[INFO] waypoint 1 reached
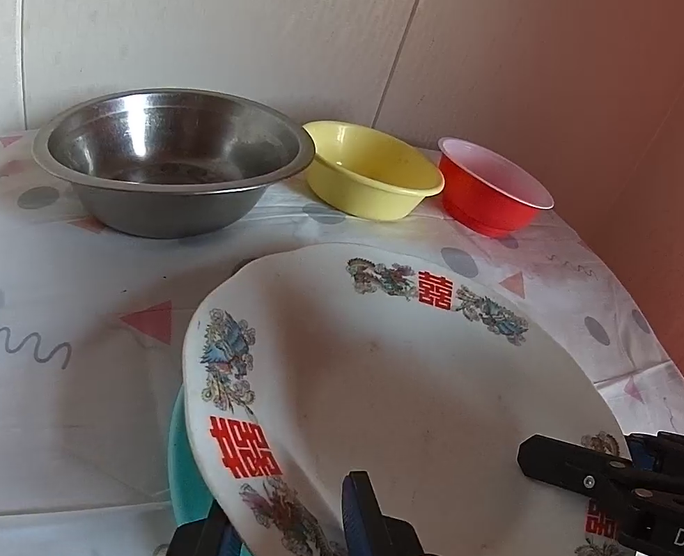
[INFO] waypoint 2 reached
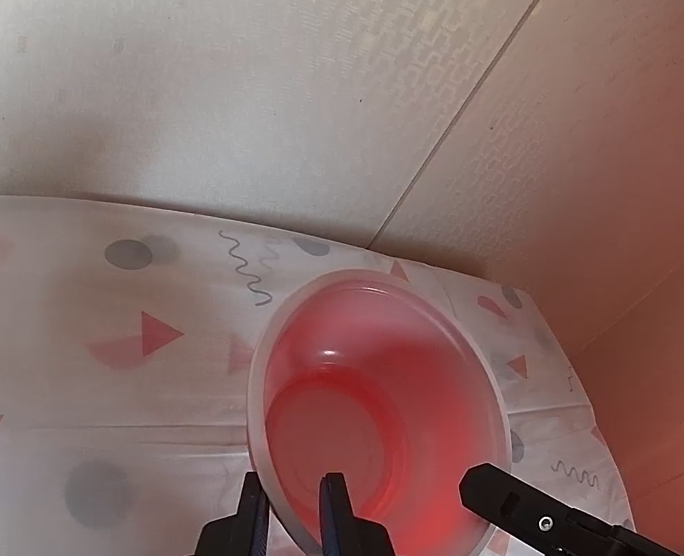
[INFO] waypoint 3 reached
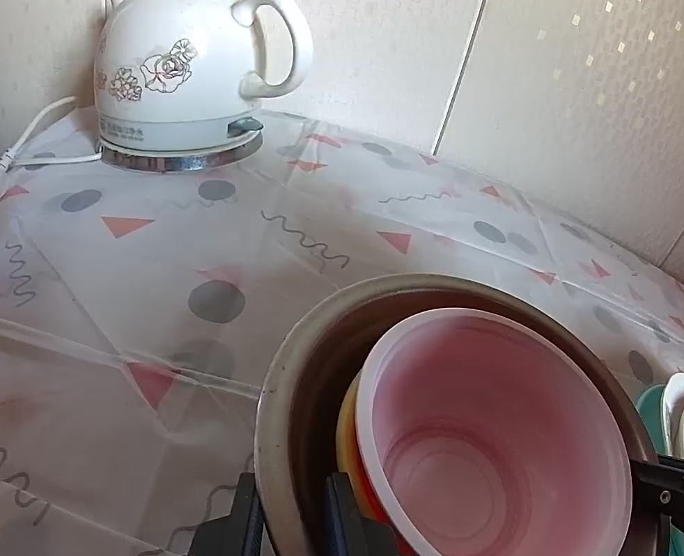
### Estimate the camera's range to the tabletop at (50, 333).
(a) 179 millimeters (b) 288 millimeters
(a) 179 millimeters

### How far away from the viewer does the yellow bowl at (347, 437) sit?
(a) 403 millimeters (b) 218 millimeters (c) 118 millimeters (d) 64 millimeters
(c) 118 millimeters

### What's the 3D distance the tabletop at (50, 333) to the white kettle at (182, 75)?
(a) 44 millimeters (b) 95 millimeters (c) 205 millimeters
(c) 205 millimeters

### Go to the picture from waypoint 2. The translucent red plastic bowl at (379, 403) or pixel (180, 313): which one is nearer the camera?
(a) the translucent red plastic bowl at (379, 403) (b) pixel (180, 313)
(a) the translucent red plastic bowl at (379, 403)

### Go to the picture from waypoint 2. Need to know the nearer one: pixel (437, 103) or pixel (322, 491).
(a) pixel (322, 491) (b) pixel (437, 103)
(a) pixel (322, 491)

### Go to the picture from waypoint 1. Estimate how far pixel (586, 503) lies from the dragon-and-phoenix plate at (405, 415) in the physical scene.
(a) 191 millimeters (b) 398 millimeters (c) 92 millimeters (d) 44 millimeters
(c) 92 millimeters

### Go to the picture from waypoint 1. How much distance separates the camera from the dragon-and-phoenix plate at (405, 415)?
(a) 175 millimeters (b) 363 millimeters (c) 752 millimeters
(a) 175 millimeters

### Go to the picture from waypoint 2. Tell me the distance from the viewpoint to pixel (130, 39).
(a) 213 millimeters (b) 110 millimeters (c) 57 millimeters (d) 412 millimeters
(a) 213 millimeters

